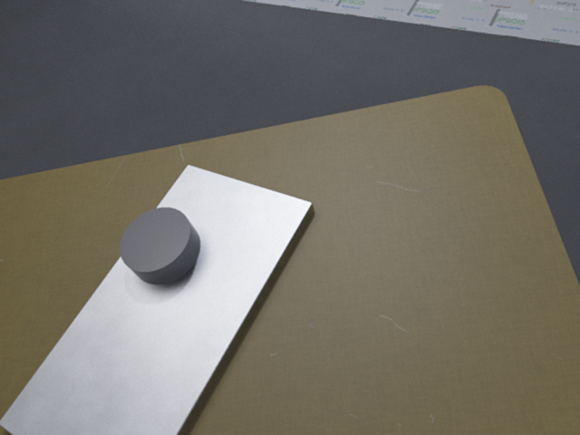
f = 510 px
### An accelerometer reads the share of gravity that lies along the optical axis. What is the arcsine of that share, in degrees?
53

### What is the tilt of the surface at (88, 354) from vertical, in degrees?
90

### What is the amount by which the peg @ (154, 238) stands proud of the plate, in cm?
1.8

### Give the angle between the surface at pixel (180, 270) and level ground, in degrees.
89

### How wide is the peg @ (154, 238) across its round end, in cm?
4.9

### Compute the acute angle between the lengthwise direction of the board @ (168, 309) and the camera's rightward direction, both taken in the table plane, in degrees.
61

